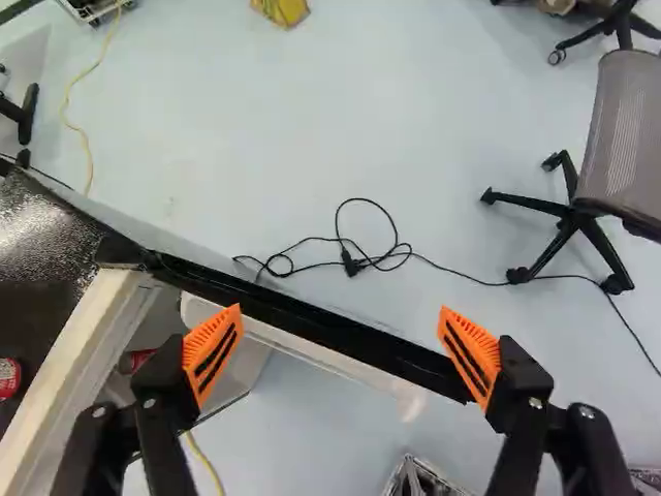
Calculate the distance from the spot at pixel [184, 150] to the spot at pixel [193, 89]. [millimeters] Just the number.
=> 458
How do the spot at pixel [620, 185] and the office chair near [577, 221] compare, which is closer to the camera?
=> spot at pixel [620, 185]
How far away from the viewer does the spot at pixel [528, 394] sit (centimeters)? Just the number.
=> 11.1
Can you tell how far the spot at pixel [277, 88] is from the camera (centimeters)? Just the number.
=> 145.9
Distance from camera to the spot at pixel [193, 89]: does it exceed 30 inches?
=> Yes
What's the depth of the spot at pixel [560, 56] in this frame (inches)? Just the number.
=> 48.7
